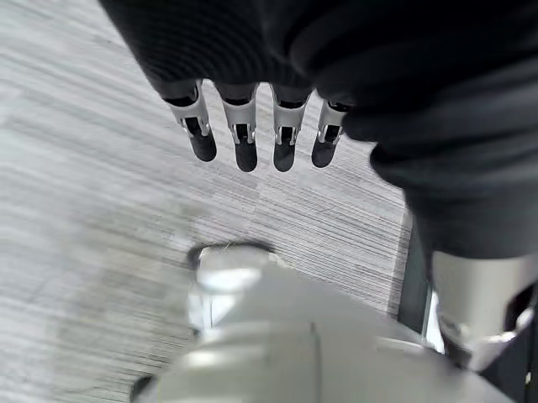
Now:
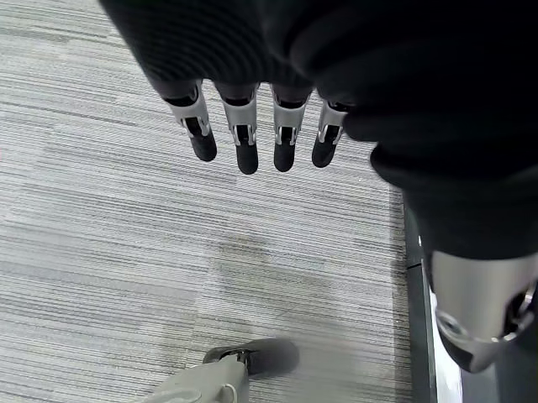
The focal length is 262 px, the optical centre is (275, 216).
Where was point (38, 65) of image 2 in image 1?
out of view
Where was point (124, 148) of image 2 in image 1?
hidden
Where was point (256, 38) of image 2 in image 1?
on the gripper
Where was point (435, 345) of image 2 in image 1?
hidden
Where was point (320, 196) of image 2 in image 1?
hidden
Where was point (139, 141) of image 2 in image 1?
hidden
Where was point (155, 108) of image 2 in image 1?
out of view
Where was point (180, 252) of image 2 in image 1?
hidden
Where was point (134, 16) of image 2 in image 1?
on the gripper
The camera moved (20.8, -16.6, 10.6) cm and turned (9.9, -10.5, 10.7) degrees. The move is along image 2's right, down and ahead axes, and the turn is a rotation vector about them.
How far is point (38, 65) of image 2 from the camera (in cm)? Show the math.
Match in image 1: out of view, so can't triangulate
Depth by eye ≈ 63.4 cm
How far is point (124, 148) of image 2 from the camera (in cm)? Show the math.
Match in image 1: hidden, so can't triangulate
Depth by eye ≈ 58.6 cm
